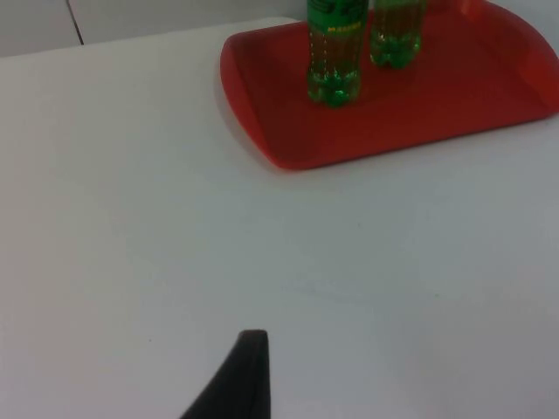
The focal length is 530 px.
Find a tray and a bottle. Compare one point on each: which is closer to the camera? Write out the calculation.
Tray: at (484, 73), depth ≈ 65.4 cm
Bottle: at (336, 21), depth ≈ 52.7 cm
Depths: 52.7 < 65.4
Closer to the camera: bottle
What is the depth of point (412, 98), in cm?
62.5
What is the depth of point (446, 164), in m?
0.56
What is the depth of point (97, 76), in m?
0.67
